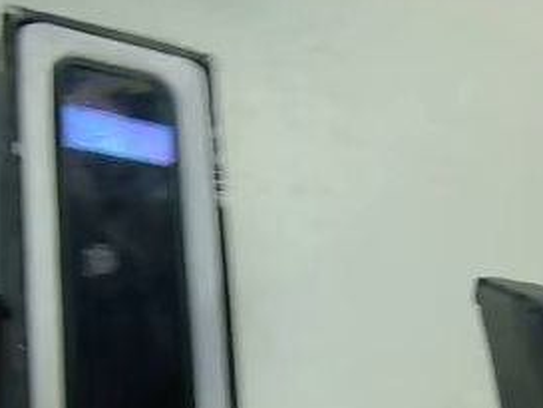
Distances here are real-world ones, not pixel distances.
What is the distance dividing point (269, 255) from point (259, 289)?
0.01 meters

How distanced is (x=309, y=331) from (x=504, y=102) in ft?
0.46

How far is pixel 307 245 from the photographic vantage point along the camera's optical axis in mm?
181

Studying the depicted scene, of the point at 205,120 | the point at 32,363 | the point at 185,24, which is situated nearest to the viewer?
the point at 32,363

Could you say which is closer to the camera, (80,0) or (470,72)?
(80,0)

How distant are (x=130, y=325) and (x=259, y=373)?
0.05m

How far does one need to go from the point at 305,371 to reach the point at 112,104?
0.09 metres

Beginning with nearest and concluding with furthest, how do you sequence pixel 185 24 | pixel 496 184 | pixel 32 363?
pixel 32 363, pixel 185 24, pixel 496 184

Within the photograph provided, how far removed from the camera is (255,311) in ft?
0.54

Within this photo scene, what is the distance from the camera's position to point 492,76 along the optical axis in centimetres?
25.5

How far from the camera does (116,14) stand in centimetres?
17.3

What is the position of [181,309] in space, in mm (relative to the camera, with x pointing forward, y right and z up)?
(130, -20, -23)

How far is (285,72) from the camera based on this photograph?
0.650 ft

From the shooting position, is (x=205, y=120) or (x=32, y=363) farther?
(x=205, y=120)

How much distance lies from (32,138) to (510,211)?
0.18 m

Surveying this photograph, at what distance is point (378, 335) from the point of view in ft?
0.60

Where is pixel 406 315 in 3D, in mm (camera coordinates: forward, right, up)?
(193, 45, -36)

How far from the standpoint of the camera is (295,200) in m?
0.18

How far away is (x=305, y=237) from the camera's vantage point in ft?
0.60

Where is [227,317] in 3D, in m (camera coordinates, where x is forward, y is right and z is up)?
(0.135, -0.010, -0.026)

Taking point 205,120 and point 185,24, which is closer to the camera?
point 205,120

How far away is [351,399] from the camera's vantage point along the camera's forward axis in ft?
0.56

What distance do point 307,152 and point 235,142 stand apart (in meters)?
0.03
